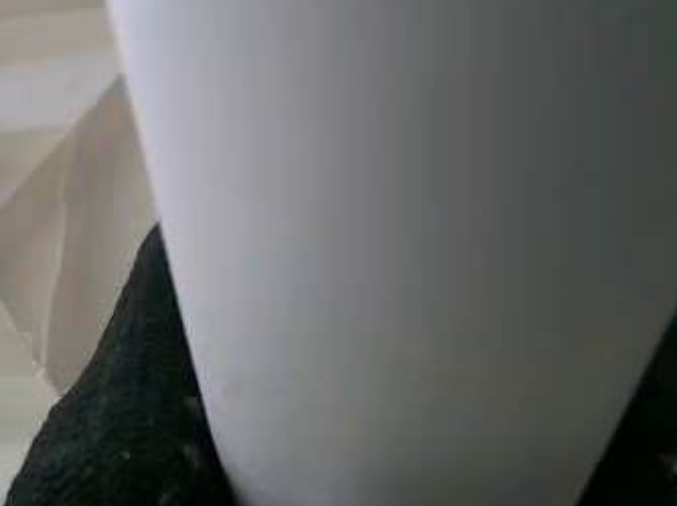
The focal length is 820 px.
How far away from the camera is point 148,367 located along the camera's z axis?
0.211 ft

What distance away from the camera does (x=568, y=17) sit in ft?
0.171

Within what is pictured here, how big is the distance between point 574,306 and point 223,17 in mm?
37

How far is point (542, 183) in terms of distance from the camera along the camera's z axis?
62 millimetres

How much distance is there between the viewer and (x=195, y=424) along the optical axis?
63 millimetres

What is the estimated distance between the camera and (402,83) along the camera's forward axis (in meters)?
0.055

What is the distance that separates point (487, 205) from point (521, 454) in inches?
0.73

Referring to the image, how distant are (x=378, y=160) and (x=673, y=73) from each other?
2.1 cm

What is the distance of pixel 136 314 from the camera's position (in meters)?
0.069

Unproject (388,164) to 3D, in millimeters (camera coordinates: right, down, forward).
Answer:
(4, -6, 59)

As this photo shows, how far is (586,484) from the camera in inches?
2.61

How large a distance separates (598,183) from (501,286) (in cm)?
1.1

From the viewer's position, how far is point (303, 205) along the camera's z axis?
6.3 cm

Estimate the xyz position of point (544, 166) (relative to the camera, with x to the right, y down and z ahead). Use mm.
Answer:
(15, -7, 61)

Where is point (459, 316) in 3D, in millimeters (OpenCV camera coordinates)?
(10, 5, 69)

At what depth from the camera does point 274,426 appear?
61mm
